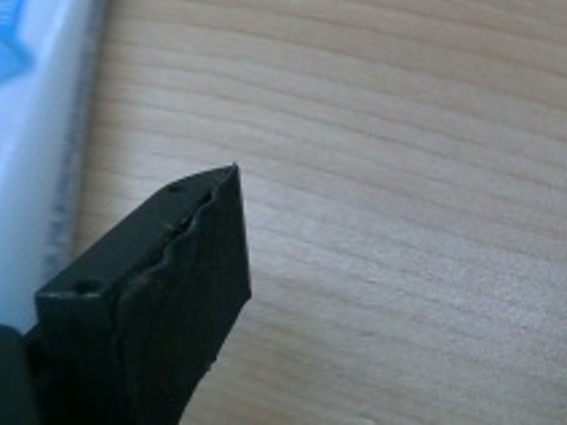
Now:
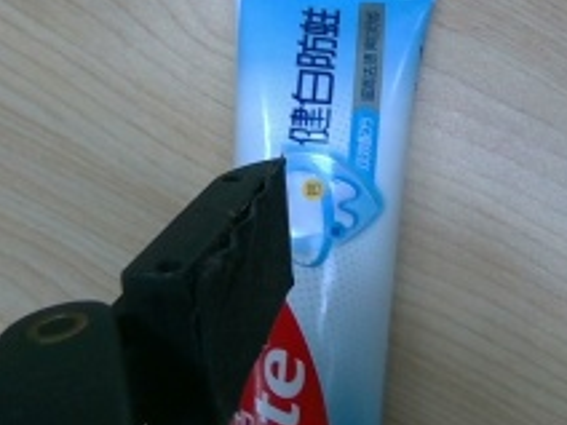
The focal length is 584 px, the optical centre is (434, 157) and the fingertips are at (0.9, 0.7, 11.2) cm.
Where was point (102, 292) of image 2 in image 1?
out of view
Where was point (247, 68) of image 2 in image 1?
out of view
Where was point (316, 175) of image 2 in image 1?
out of view
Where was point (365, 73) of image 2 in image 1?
out of view
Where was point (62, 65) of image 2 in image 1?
out of view
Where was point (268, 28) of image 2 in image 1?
out of view
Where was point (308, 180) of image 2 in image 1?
out of view
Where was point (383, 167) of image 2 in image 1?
[36, 23]
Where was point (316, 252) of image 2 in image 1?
out of view
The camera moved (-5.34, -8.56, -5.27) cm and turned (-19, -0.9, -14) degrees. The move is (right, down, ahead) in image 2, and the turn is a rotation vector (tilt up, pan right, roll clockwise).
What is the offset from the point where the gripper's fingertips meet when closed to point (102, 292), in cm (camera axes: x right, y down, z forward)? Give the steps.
Same point in image 1: out of view, so can't triangulate
Estimated depth ≈ 16.3 cm
Right of the camera = (x - centre x) · depth / focal length = (102 - 434) · 16.3 / 584 = -9.3 cm
Down from the camera = (y - centre y) · depth / focal length = (292 - 157) · 16.3 / 584 = 3.8 cm
From the fingertips = (right, down, depth) - fingertips = (-9.3, 3.8, 16.3) - (0.9, 0.7, 11.2) = (-10.2, 3.1, 5.1) cm
Between the fingers? no
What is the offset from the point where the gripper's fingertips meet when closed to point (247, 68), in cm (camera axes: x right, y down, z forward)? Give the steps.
Same point in image 1: out of view, so can't triangulate
Estimated depth ≈ 15.5 cm
Right of the camera = (x - centre x) · depth / focal length = (247 - 434) · 15.5 / 584 = -5.0 cm
Down from the camera = (y - centre y) · depth / focal length = (68 - 157) · 15.5 / 584 = -2.4 cm
From the fingertips = (right, down, depth) - fingertips = (-5.0, -2.4, 15.5) - (0.9, 0.7, 11.2) = (-5.9, -3.1, 4.3) cm
Between the fingers? no
